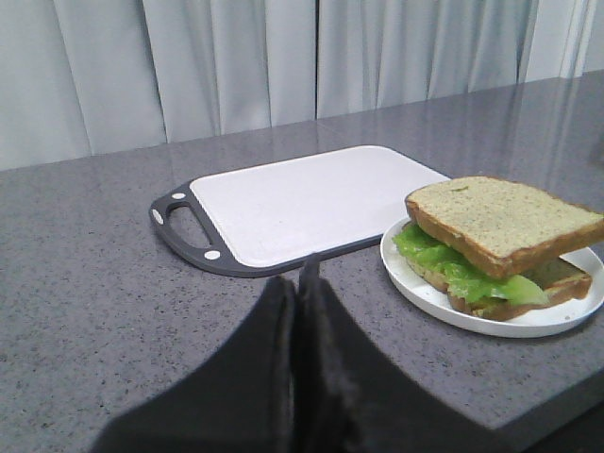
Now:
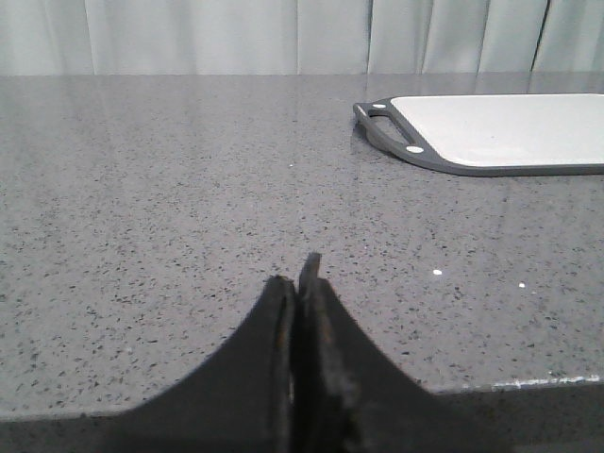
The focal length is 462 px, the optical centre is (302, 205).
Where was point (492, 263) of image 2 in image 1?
hidden
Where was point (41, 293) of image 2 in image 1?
out of view
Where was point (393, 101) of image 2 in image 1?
[192, 186]
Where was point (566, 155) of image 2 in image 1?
[339, 233]
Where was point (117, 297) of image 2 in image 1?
out of view
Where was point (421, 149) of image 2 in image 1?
[218, 253]
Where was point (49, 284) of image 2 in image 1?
out of view
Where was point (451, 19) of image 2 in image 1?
[237, 83]
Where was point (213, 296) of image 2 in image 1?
out of view
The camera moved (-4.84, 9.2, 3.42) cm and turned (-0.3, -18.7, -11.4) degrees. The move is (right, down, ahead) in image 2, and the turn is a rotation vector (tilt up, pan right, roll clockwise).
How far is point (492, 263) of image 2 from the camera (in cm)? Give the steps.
In image 1: hidden, so can't triangulate
Depth by eye ≈ 26.6 cm
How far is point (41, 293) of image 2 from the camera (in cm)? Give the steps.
In image 1: out of view, so can't triangulate
Depth by eye ≈ 24.0 cm
